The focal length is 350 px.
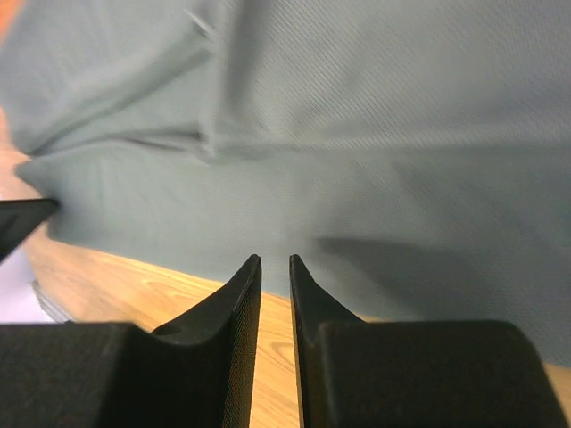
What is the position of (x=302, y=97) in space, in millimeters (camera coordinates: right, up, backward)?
(6, 49, -146)

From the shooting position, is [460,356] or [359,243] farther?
[359,243]

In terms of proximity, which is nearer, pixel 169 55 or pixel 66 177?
pixel 169 55

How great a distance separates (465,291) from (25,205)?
1.406 ft

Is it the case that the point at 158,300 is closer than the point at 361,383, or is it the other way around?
the point at 361,383

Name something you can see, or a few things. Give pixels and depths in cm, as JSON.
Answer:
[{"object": "cloth", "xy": [357, 178], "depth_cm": 14.3}]

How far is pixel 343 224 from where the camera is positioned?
6.11 inches

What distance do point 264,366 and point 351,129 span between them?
177 millimetres

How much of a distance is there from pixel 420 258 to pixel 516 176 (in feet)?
0.149

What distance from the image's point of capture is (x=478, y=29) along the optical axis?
0.099 meters

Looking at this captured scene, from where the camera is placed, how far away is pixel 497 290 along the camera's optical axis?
0.399ft

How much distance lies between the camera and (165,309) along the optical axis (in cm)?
32.1

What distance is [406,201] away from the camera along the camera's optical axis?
13.2 centimetres

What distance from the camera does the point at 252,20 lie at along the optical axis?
148mm

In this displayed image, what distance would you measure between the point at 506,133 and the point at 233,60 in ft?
0.388

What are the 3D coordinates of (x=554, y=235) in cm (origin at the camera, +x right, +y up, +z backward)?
(8.1, -0.6, -10.5)

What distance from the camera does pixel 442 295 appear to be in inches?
5.37

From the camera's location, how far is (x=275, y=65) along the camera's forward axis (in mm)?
149
